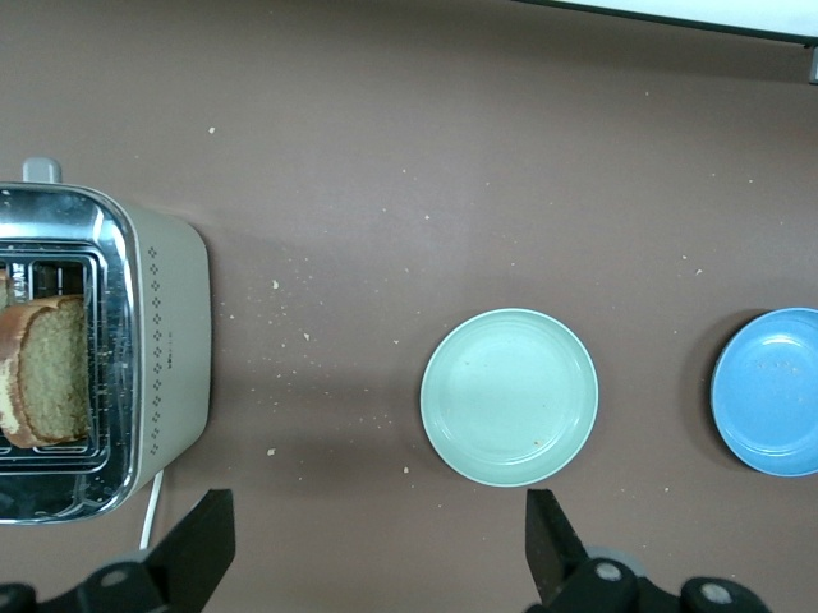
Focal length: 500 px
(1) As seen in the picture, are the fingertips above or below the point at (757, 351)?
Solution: below
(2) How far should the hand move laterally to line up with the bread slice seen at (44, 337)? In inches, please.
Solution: left by 9.6 in
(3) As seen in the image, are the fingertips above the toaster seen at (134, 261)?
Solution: no
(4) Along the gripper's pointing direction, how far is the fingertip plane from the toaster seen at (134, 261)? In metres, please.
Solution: 0.206 m
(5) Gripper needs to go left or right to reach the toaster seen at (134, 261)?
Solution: left
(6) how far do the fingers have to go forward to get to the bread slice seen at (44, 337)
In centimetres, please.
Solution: 17.5 cm
